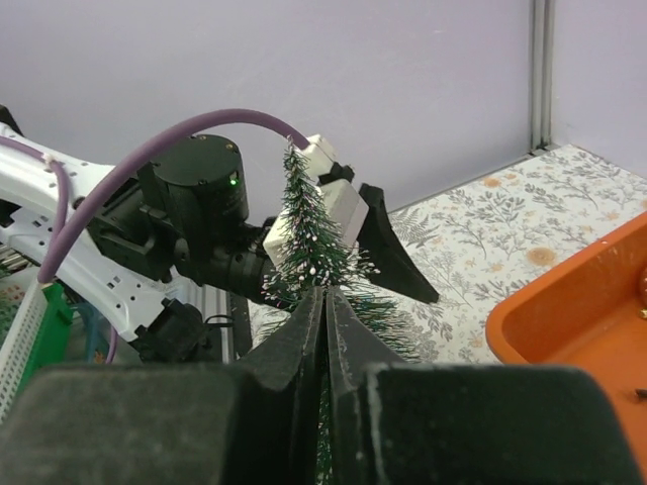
Query: Find out if pixel [60, 219] is farther than 26 centimetres from the camera
Answer yes or no.
Result: Yes
Query: What's the distance from my viewpoint to pixel [124, 321], in centimetres? Answer in a sentence.
Result: I'd say 47.8 centimetres.
Query: If I'm looking through this camera, how far away is pixel [248, 32], in centimetres? Answer in a sentence.
Result: Its depth is about 62.9 centimetres.
